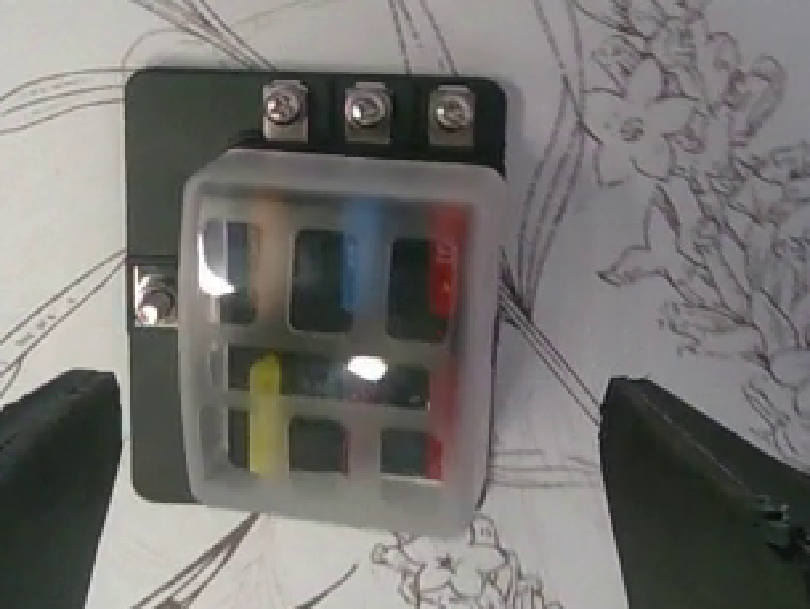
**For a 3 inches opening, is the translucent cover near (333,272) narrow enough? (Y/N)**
Y

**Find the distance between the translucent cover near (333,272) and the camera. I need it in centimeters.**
About 17.2 centimeters

